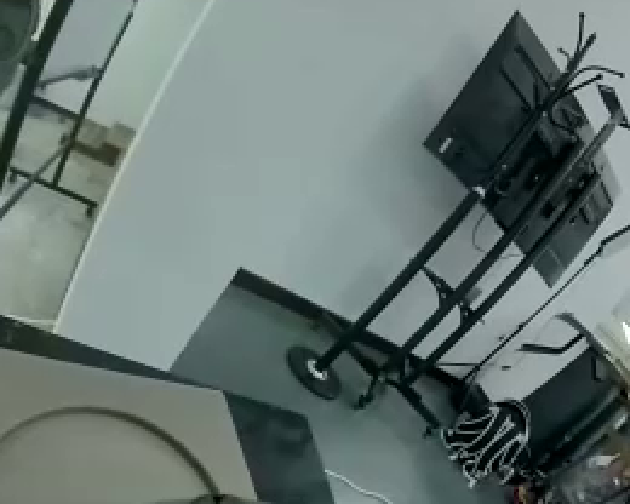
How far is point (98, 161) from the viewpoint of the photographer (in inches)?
103.92

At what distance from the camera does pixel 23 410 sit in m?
0.073

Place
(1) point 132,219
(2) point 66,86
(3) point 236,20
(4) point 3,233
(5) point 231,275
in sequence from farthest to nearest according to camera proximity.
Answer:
(2) point 66,86 > (4) point 3,233 > (5) point 231,275 > (1) point 132,219 > (3) point 236,20

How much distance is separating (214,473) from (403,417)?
1.921 m

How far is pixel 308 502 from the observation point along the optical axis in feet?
0.697

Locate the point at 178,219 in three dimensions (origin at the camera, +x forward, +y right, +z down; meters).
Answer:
(0.527, -0.203, -0.054)

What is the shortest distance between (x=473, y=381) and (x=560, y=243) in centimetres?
109.6

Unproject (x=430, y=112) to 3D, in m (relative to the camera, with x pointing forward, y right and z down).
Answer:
(1.606, 0.506, -0.604)

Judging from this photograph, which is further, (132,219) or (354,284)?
(354,284)

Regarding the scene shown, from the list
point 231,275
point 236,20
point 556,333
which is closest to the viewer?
point 236,20

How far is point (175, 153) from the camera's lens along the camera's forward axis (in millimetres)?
480

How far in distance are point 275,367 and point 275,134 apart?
43.47 inches

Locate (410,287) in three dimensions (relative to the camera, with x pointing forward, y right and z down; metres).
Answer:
(2.148, 0.556, 0.194)

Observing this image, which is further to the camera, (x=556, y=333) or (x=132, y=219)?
(x=556, y=333)

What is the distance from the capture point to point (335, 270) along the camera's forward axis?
190.8 cm

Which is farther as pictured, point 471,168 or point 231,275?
point 471,168

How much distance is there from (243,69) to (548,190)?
149.7 cm

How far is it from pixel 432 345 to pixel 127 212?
2.206 metres

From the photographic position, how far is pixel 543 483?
192.4 centimetres

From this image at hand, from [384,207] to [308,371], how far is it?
0.850 meters

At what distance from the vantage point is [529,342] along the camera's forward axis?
2.364 metres

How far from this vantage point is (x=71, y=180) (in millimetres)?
2104

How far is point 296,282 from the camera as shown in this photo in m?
1.884
